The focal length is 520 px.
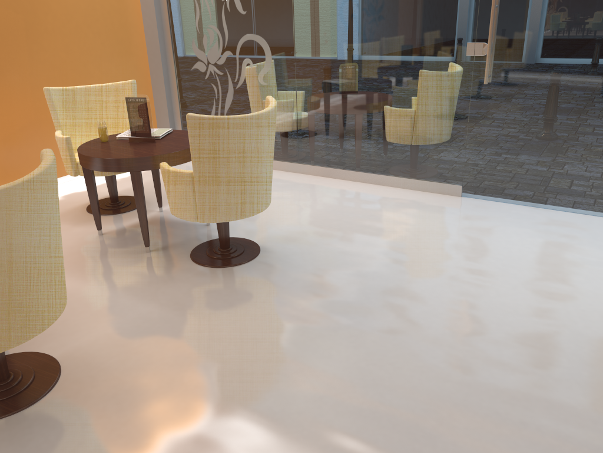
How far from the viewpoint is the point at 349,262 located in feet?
11.1

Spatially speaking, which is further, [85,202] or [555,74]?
[85,202]

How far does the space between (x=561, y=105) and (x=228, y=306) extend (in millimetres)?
2836

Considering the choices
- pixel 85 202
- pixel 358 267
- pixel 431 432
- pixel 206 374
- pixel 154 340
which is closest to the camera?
pixel 431 432

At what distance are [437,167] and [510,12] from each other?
130 cm

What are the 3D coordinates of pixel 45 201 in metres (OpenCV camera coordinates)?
(-0.98, -0.10, 2.00)

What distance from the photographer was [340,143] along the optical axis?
16.1ft

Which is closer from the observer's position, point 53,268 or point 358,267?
point 53,268

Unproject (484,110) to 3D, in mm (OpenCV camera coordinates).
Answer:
(1453, -921, 4136)

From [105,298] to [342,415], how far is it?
64.7 inches

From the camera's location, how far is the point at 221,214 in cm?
313

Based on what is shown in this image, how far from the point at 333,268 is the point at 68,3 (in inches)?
143

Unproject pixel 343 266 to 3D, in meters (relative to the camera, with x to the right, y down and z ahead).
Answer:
(0.26, 0.26, 3.33)

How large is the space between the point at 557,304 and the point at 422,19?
249cm

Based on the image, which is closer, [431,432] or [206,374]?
[431,432]

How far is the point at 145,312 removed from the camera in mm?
2889

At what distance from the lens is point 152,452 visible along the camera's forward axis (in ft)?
6.44

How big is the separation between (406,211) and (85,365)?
2662 mm

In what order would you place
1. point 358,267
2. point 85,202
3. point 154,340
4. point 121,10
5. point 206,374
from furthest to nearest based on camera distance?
point 121,10
point 85,202
point 358,267
point 154,340
point 206,374

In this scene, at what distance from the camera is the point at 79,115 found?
14.6 ft

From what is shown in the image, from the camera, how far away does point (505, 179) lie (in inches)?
167

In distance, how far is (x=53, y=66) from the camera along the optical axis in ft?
15.7

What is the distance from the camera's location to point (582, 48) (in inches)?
144
